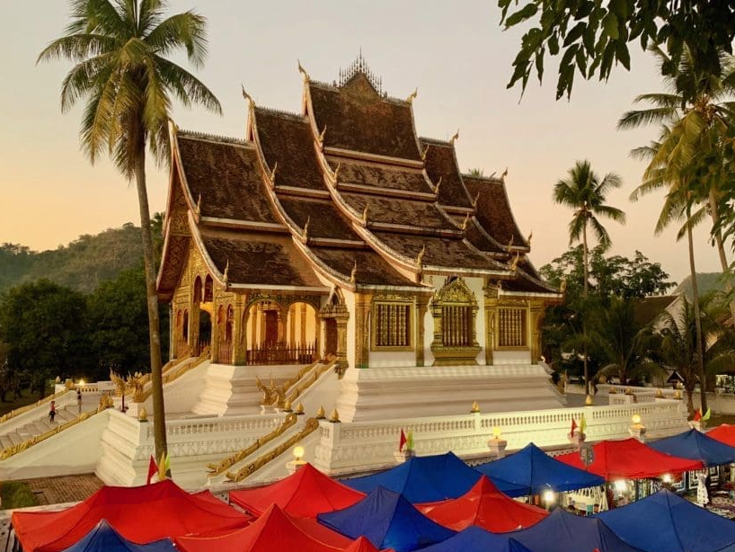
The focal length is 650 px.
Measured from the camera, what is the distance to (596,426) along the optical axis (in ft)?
61.6

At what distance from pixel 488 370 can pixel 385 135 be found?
9.51 m

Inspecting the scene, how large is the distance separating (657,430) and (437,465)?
11.4 meters

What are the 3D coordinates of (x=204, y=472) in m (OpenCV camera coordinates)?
(-3.80, 4.57, 15.12)

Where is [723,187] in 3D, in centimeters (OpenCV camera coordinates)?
(272, -68, 494)

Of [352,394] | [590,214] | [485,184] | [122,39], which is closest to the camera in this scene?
[122,39]

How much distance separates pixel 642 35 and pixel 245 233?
1801 centimetres

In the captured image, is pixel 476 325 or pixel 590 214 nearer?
pixel 476 325

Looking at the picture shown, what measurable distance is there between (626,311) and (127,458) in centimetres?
2118

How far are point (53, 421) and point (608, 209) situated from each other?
30167mm

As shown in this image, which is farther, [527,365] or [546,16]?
[527,365]

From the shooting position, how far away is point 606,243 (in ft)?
122

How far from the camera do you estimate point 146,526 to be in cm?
936

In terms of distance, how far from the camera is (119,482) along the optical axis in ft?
50.8

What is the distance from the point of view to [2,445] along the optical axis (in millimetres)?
20076

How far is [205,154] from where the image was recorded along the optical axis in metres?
22.0

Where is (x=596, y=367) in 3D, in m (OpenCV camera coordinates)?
(11.67, 4.66, 33.01)

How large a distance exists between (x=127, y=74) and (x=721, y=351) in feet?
80.0

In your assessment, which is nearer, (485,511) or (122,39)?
(485,511)

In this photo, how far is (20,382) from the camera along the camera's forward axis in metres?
38.0

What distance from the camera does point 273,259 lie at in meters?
20.5

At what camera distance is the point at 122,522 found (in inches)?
367

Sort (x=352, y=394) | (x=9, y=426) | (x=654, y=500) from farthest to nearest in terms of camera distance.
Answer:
(x=9, y=426) → (x=352, y=394) → (x=654, y=500)
